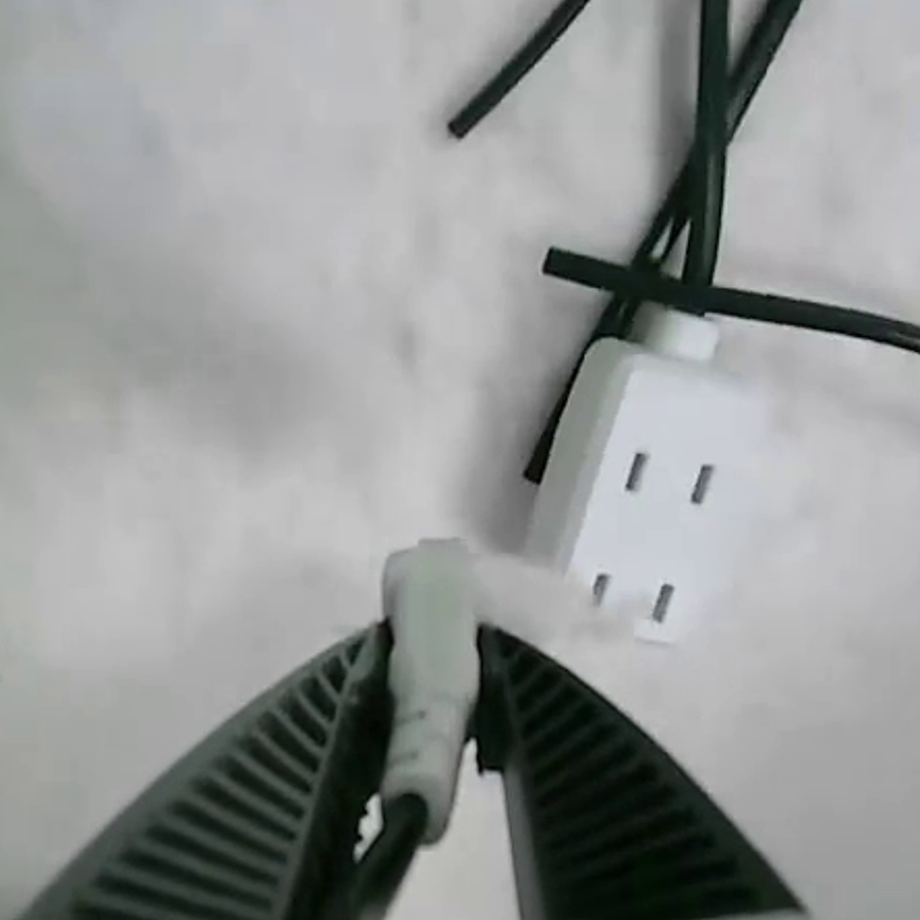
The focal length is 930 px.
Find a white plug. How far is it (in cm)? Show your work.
Position in the image: (649, 485)
Endpoints: (611, 605), (706, 322)
Span in the image = √((706 − 611)² + (605 − 322)²) = 299 px
Physical span ≈ 5.5 cm
Distance from the camera = focal length × physical span / span in the image = 930 × 5.5 / 299 = 17.1 cm
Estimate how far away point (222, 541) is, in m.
0.19
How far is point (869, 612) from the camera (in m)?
0.19
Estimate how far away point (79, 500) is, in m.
0.19
